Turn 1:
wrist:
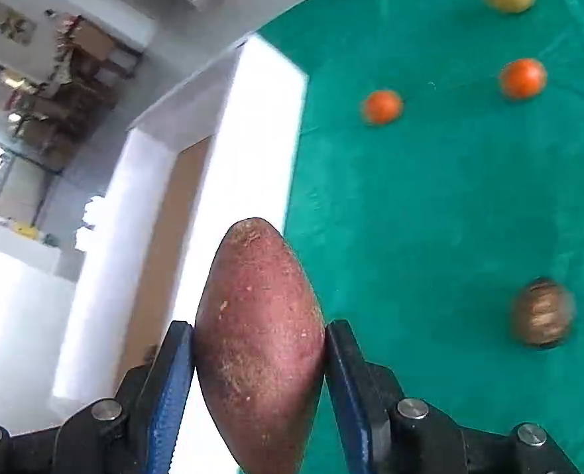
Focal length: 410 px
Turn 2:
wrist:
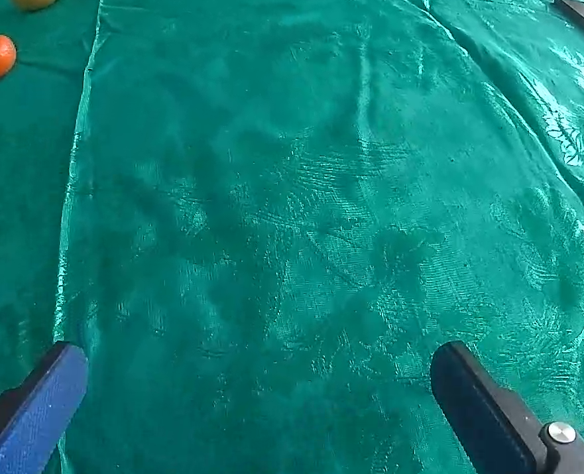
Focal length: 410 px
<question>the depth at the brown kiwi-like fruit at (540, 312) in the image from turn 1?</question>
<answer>198mm</answer>
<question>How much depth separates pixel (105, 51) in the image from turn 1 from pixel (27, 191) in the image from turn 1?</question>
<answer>756mm</answer>
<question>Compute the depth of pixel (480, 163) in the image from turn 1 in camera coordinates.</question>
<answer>283mm</answer>
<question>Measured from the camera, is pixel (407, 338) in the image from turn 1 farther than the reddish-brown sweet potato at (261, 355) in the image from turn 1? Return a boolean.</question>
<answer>true</answer>
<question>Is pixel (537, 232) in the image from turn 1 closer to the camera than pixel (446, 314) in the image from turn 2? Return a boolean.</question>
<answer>false</answer>
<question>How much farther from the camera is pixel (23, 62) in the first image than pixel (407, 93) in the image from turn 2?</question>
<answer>3848mm</answer>
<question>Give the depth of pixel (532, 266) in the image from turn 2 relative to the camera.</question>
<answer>148mm</answer>
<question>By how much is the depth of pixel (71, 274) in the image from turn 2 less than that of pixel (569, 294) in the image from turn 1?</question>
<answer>73mm</answer>
